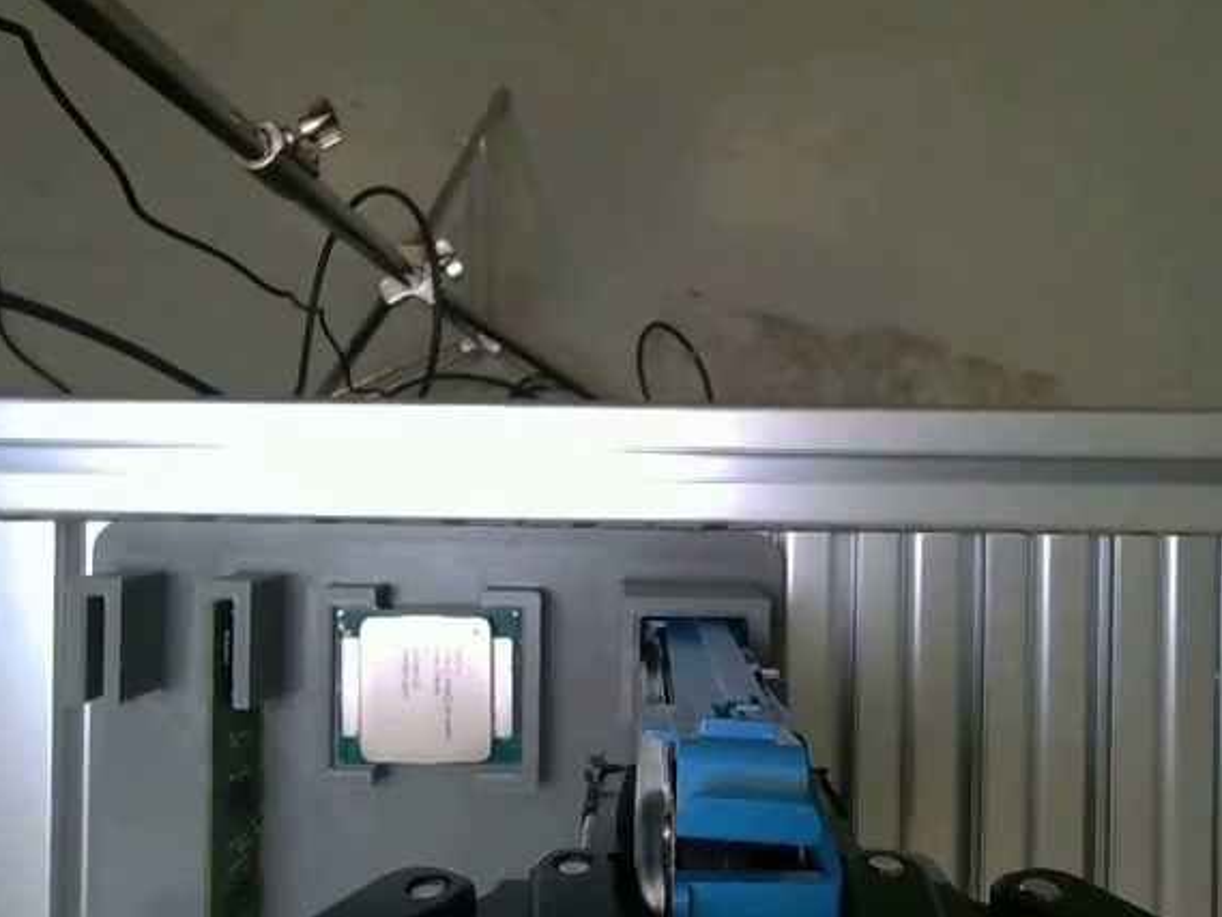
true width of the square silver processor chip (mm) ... 38
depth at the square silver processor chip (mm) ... 240
